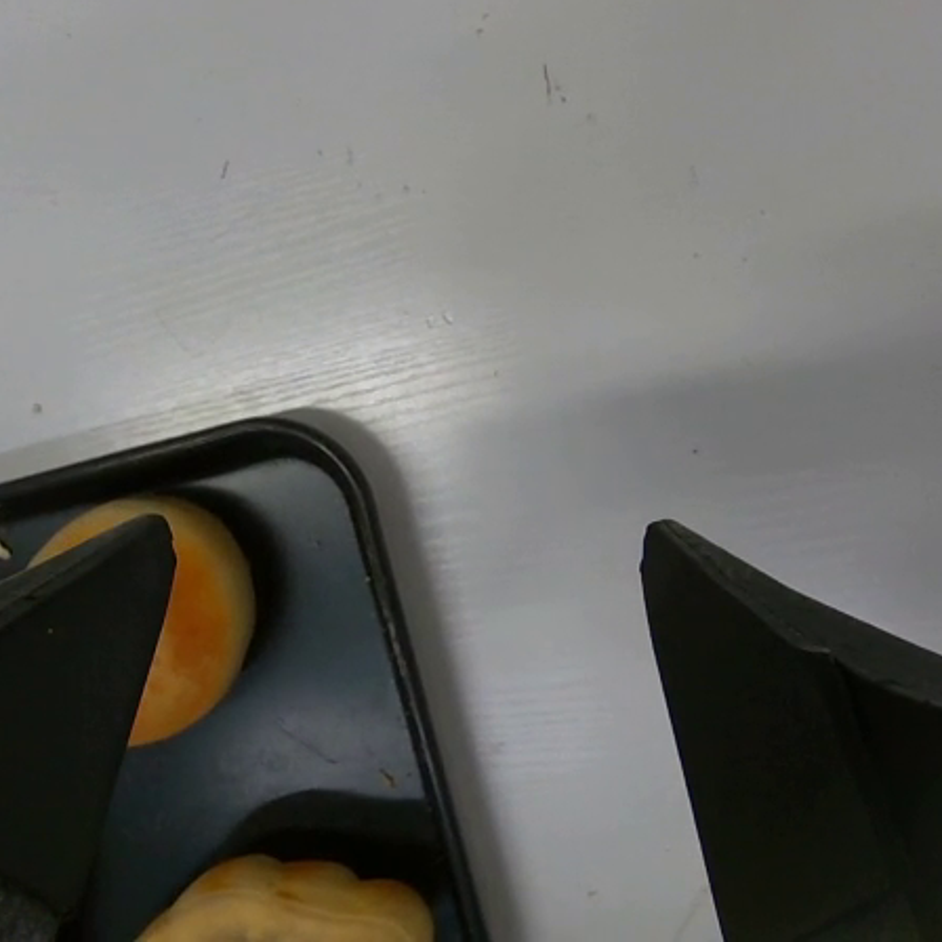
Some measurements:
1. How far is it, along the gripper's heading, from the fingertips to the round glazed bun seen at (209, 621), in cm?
Still 4.6cm.
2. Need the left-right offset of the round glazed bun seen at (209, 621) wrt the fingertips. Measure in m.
Looks like 0.069m left.
